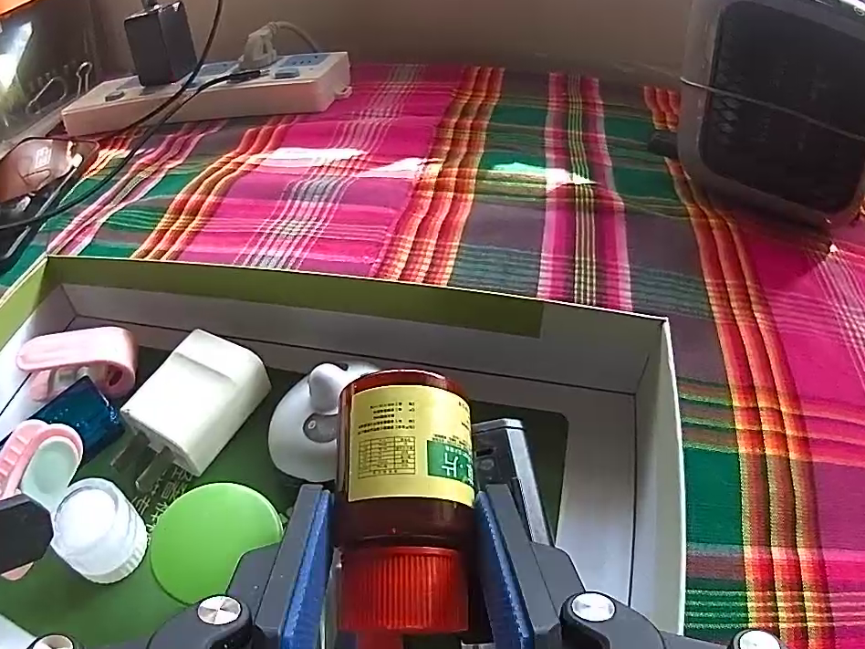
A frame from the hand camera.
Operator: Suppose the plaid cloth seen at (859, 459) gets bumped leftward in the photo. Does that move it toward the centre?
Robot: yes
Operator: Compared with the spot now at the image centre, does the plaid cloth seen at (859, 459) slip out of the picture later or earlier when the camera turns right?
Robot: later
